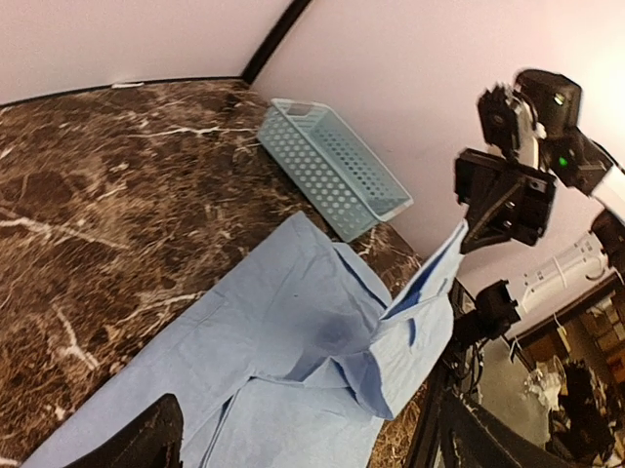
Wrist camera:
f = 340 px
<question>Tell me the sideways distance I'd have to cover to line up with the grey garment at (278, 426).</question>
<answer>left 0.028 m</answer>
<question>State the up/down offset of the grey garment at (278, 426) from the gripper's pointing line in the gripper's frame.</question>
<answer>down 0.199 m</answer>
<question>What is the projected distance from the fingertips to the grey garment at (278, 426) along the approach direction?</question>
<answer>roughly 0.125 m</answer>
